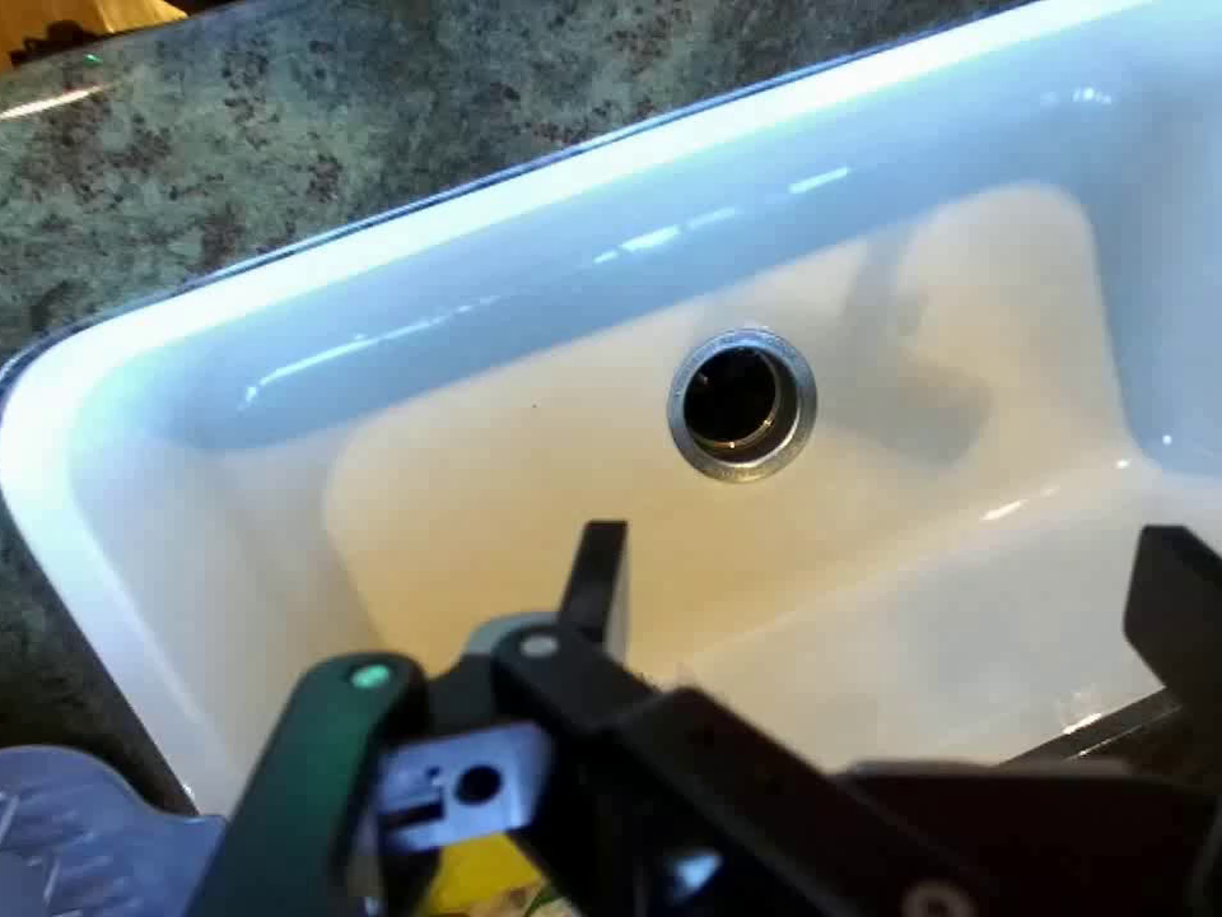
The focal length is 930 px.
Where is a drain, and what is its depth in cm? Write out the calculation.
Location: (741, 405)
Opposite edges: (726, 332), (757, 478)
Span in pixels = √((757 − 726)² + (478 − 332)²) = 149 px
Real span ≈ 11.3 cm
Depth = focal length × real span / span in pixels = 930 × 11.3 / 149 = 70.5 cm
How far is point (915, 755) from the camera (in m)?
0.70
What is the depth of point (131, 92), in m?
0.35
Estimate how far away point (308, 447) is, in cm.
60.7
